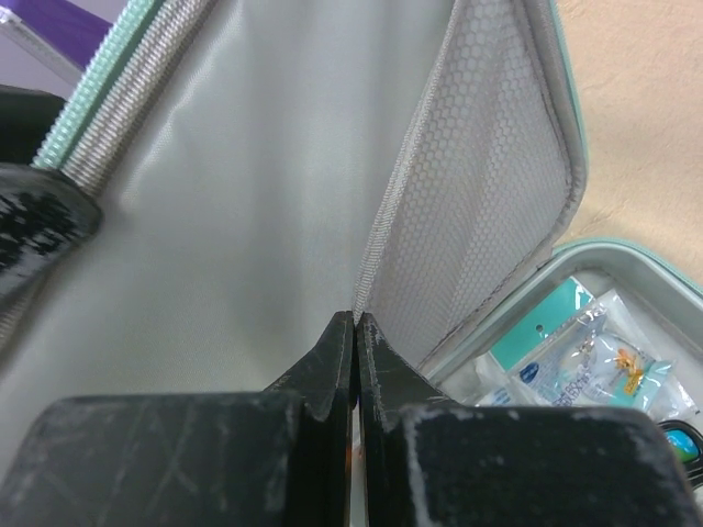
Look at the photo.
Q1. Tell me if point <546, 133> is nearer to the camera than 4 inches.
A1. No

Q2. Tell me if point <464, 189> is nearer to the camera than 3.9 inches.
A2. No

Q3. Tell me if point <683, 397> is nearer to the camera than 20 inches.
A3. Yes

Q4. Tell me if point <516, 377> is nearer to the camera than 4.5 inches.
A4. No

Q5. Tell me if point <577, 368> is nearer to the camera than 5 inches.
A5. No

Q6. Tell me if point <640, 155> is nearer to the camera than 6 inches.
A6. No

